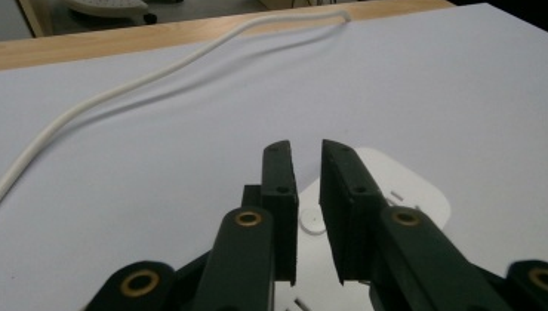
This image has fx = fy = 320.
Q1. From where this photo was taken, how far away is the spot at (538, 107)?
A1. It's about 32.2 cm away.

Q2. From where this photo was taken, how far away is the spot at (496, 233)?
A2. It's about 21.0 cm away.

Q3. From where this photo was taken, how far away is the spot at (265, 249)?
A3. It's about 6.3 cm away.

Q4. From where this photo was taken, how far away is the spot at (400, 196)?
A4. It's about 18.2 cm away.

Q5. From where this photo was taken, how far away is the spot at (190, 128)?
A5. It's about 24.6 cm away.

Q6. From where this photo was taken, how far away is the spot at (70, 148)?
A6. It's about 21.9 cm away.

